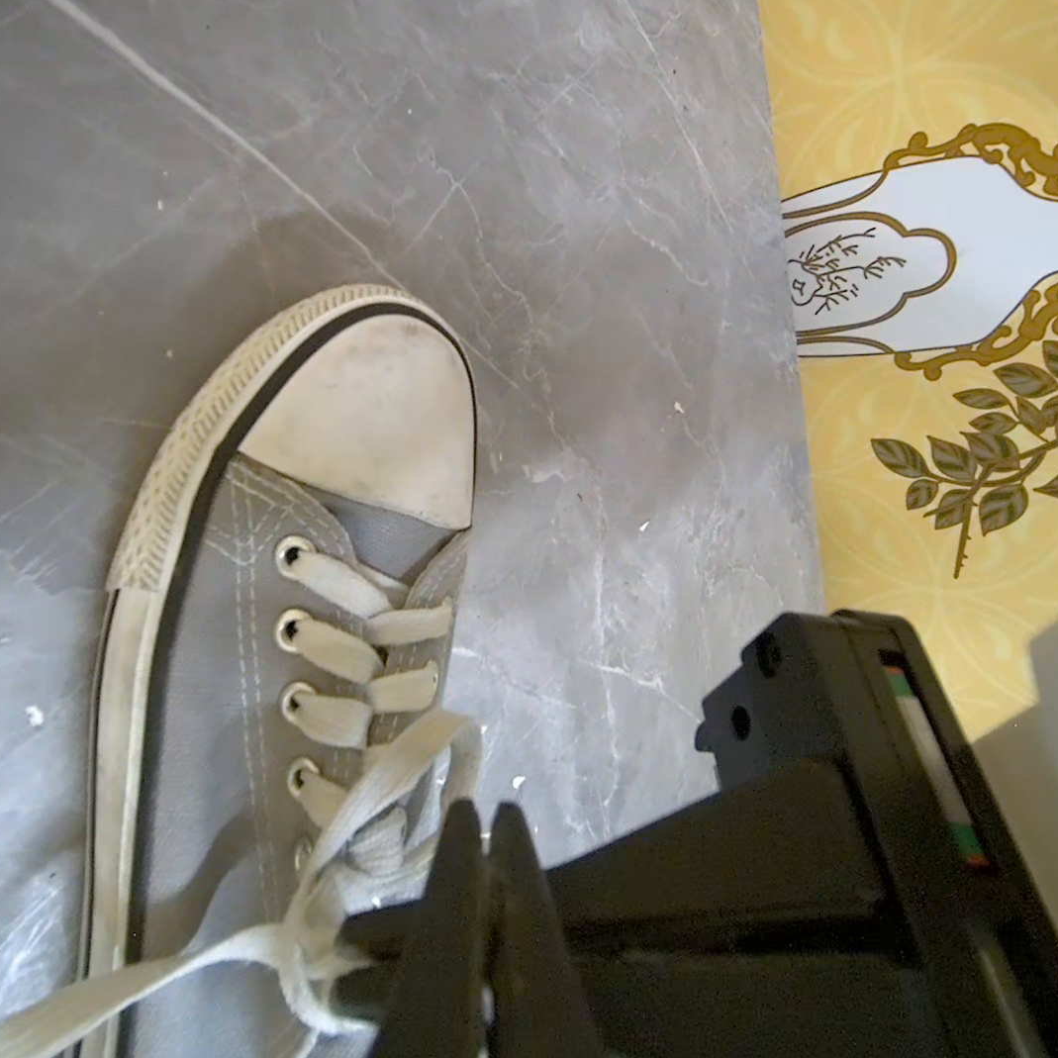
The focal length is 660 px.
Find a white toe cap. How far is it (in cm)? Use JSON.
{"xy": [371, 421], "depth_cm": 16.0}
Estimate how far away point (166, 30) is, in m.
0.168
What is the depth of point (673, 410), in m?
0.351
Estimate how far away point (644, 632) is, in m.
0.330
